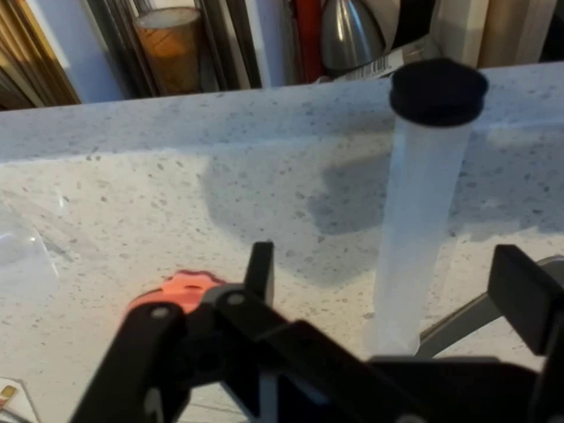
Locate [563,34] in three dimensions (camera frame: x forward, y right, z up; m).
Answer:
(0.217, 0.145, 0.092)

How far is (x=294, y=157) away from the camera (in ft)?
0.527

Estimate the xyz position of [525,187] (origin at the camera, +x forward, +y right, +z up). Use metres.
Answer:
(0.166, 0.096, 0.009)

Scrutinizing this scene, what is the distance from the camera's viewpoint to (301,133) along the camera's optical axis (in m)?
0.157

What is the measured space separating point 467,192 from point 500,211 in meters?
0.019

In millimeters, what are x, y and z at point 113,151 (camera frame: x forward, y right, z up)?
(164, -63, 23)

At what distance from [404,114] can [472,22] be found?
0.145m

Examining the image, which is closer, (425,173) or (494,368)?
(494,368)

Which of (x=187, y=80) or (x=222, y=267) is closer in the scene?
(x=222, y=267)

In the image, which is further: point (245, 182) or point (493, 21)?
point (493, 21)

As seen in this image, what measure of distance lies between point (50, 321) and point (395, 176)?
217mm

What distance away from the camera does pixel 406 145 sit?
5.45 inches

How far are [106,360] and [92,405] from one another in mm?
13

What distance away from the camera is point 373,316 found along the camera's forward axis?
0.239 m

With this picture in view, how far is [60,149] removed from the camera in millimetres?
169

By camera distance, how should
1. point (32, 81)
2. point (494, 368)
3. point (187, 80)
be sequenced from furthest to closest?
point (32, 81), point (187, 80), point (494, 368)

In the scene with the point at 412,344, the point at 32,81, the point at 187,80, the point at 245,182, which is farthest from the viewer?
the point at 32,81

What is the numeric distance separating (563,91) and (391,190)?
0.071m

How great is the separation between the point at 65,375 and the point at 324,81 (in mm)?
273

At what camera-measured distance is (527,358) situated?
274mm

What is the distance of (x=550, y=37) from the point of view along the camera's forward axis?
0.219 m

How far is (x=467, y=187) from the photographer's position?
0.167 metres

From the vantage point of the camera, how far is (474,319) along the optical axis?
0.762ft
